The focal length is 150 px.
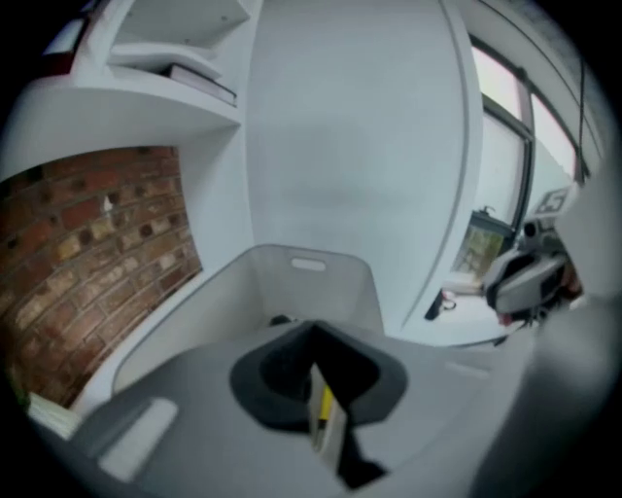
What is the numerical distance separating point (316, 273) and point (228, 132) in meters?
0.383

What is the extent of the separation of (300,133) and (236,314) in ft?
2.108

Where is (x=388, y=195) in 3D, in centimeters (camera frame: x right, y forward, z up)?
(30.8, 53.1, 22.9)

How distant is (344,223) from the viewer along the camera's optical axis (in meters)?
0.619

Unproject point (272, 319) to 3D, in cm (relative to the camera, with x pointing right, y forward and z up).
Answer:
(-10.4, 36.1, -18.0)

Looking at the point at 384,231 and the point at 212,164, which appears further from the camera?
the point at 384,231

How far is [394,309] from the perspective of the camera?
78.2 centimetres

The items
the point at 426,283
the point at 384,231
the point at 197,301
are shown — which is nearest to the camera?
the point at 197,301

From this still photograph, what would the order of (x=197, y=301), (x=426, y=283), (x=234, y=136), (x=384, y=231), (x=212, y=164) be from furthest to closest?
(x=426, y=283)
(x=384, y=231)
(x=212, y=164)
(x=234, y=136)
(x=197, y=301)

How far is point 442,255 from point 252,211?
37.73 inches

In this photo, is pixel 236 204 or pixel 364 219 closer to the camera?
pixel 236 204

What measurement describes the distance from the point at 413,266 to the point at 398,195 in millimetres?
355

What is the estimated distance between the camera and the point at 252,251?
0.309 meters

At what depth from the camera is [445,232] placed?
54.1 cm

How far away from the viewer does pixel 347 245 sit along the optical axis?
2.175 ft

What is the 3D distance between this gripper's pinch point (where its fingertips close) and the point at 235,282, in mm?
223

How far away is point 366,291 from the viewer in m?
0.245

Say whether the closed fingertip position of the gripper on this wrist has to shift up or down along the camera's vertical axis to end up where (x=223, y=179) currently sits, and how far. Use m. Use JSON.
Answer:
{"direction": "up", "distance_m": 0.230}

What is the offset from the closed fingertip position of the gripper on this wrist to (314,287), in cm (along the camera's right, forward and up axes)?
(-0.2, 23.6, -3.3)

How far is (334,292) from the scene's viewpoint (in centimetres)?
33.6

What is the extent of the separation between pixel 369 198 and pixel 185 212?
70.2 cm

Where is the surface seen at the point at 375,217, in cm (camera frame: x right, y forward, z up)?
(26.9, 58.2, 14.5)

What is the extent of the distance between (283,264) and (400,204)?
0.528 meters

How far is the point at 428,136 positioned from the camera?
393 millimetres

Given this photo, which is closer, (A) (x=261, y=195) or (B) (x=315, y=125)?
(B) (x=315, y=125)

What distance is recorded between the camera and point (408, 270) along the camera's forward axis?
2.158 ft

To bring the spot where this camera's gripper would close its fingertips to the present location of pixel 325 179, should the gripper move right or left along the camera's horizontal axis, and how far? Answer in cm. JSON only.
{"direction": "right", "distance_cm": 4.5}
